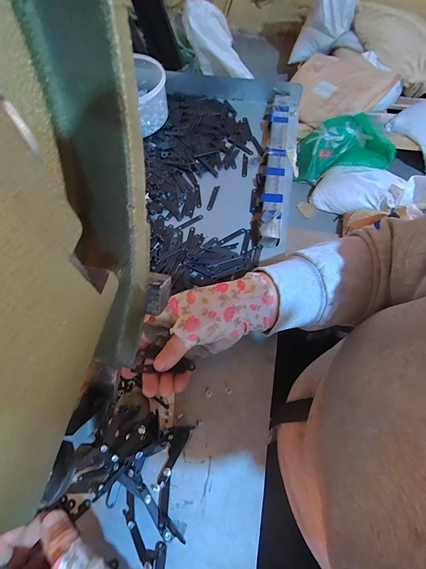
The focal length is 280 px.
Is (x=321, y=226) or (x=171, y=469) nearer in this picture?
(x=171, y=469)

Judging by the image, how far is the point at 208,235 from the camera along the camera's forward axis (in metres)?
0.428

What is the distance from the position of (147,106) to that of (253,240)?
0.338 m

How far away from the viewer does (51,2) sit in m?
0.095

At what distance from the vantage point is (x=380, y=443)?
8.84 inches

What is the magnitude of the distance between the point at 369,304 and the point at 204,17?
73.31 inches

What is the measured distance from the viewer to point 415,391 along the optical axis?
214mm

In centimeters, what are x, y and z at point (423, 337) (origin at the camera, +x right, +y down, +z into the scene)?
(17.1, 4.4, 23.0)

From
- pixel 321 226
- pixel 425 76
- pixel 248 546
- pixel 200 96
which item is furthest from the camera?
pixel 425 76

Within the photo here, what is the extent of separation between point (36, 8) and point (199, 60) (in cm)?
195.4

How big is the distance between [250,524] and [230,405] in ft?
0.364

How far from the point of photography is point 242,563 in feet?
0.835

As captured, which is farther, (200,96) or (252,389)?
(200,96)

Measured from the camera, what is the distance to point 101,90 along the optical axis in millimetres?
110

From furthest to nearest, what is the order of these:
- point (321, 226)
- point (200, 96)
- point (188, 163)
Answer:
1. point (321, 226)
2. point (200, 96)
3. point (188, 163)

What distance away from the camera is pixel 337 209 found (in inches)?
59.03

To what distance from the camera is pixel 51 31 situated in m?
0.100

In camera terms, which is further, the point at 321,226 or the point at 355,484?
the point at 321,226

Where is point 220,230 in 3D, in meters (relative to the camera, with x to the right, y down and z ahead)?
(0.011, -0.080, 0.432)

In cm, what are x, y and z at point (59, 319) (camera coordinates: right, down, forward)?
(-5.0, 1.2, 9.1)

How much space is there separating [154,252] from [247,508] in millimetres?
323

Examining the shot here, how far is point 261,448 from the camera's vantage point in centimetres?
29.9

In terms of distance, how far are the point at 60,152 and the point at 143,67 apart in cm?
54.4
